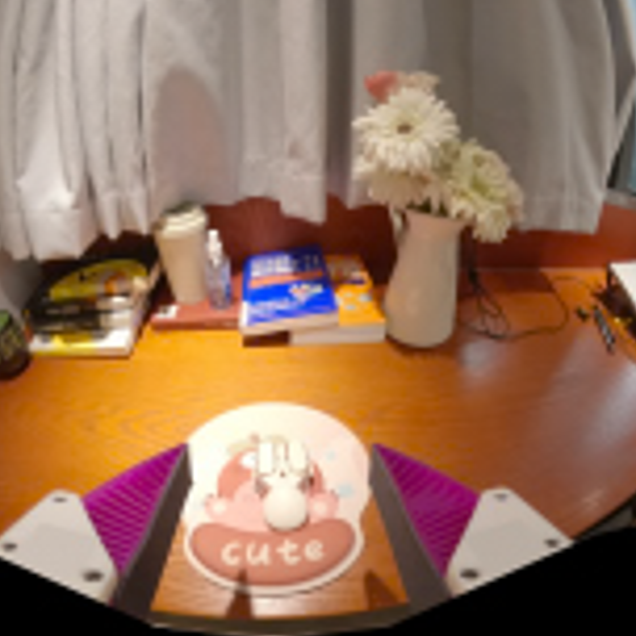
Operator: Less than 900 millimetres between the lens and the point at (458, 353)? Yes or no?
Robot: Yes
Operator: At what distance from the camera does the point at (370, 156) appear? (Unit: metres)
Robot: 0.382 metres
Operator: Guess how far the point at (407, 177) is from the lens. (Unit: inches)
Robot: 15.8 inches
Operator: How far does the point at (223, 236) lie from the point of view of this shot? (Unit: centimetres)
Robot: 66.3 centimetres
